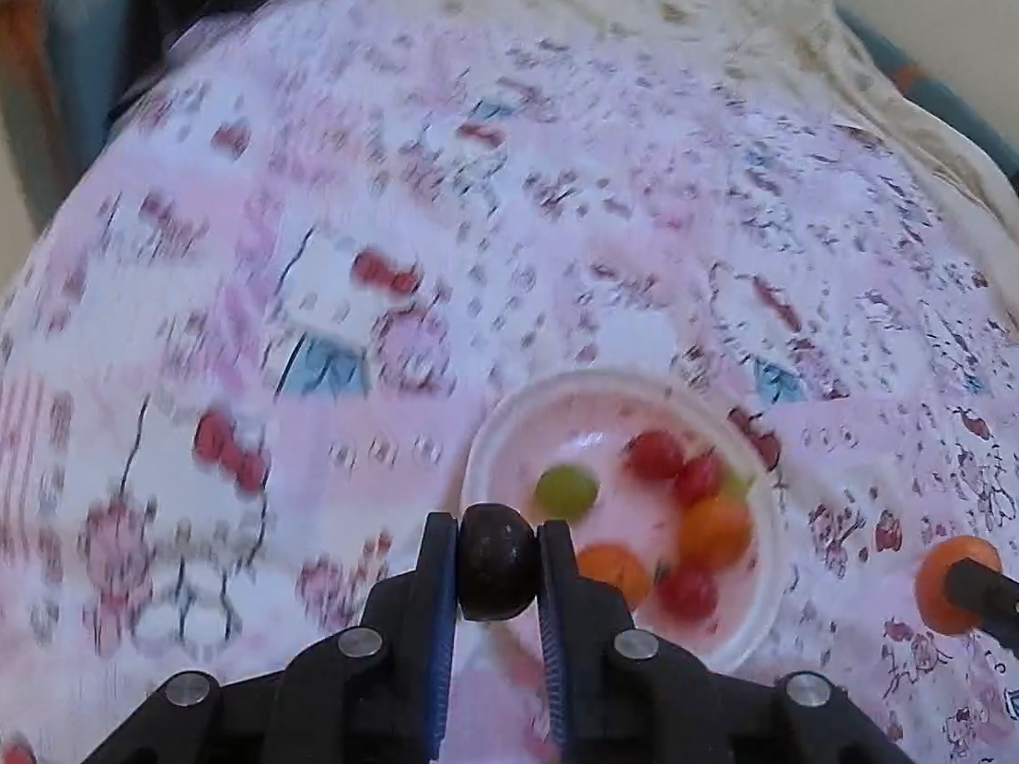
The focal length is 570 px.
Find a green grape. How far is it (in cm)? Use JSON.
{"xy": [564, 489], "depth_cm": 29.6}
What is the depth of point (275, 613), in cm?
23.5
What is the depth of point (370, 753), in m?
0.065
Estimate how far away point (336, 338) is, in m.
0.314
